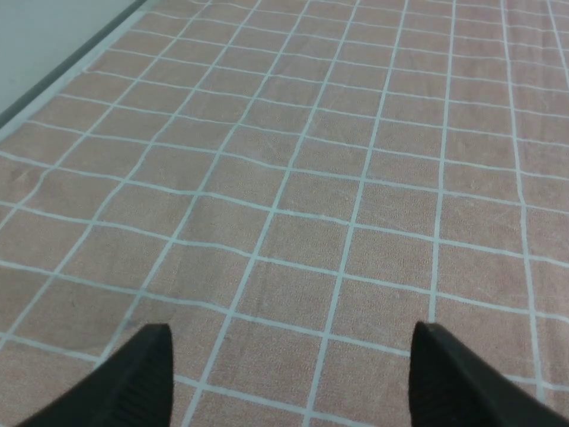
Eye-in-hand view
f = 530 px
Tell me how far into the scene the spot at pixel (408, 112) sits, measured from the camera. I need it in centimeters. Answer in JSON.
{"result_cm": 40.0}
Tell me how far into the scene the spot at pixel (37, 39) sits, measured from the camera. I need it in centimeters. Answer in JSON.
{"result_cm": 44.3}
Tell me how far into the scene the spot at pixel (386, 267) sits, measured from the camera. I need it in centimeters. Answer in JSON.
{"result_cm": 28.6}
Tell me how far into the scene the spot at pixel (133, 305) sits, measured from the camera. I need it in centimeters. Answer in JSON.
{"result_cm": 26.2}
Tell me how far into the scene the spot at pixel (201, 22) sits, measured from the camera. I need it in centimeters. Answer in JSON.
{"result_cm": 50.6}
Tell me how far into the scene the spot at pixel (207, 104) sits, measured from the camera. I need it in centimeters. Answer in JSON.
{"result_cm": 40.1}
